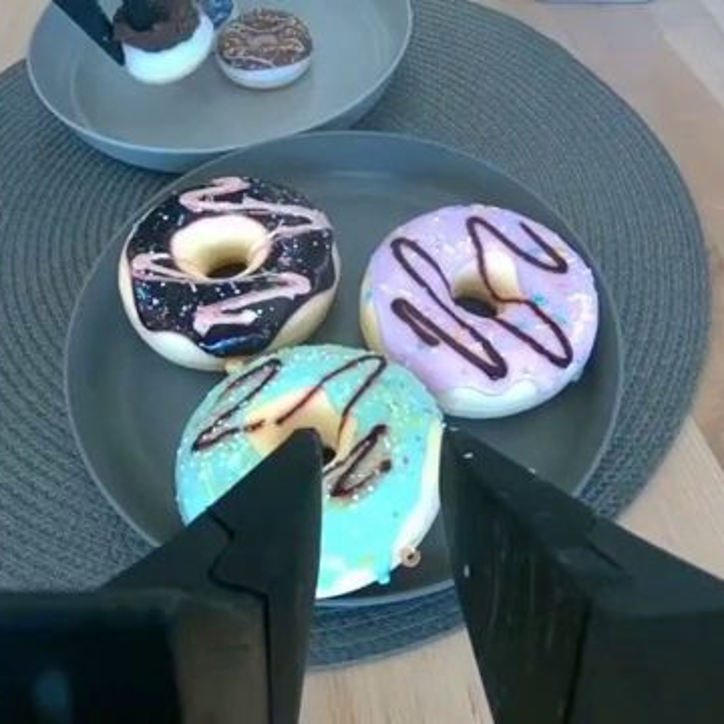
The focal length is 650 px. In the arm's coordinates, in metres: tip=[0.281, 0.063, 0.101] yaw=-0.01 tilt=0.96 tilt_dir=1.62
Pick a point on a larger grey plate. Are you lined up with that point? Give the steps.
Larger grey plate: pixel (598, 405)
Spot straight below the gripper: (389, 602)
Offset right in the picture ≈ 0.072 m
Offset up in the picture ≈ 0.063 m
Picture right, in the arm's axes = (cos(yaw), sin(yaw)) = (cos(-0.01), sin(-0.01)) = (1.000, -0.010)
Picture up, in the arm's axes = (-sin(yaw), cos(yaw)) = (0.010, 1.000)
Move = offset right * picture right + offset up * picture up = 0.072 * (1.000, -0.010) + 0.063 * (0.010, 1.000) = (0.073, 0.062) m
Goal = tip + move = (0.281, 0.063) + (0.073, 0.062) = (0.354, 0.125) m
Length of the move = sqrt(0.073^2 + 0.062^2) = 0.096 m
Lined up (within 0.02 m)? 0.096 >= 0.02, so no
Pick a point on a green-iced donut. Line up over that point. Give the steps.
Green-iced donut: pixel (367, 515)
Spot straight below the gripper: (389, 602)
Offset right in the picture ≈ -0.005 m
Offset up in the picture ≈ 0.017 m
Picture right, in the arm's axes = (cos(yaw), sin(yaw)) = (cos(-0.01), sin(-0.01)) = (1.000, -0.010)
Picture up, in the arm's axes = (-sin(yaw), cos(yaw)) = (0.010, 1.000)
Move = offset right * picture right + offset up * picture up = -0.005 * (1.000, -0.010) + 0.017 * (0.010, 1.000) = (-0.005, 0.017) m
Goal = tip + move = (0.281, 0.063) + (-0.005, 0.017) = (0.276, 0.080) m
Length of the move = sqrt((-0.005)^2 + 0.017^2) = 0.018 m
Lined up already (within 0.02 m)? 0.018 < 0.02, so yes
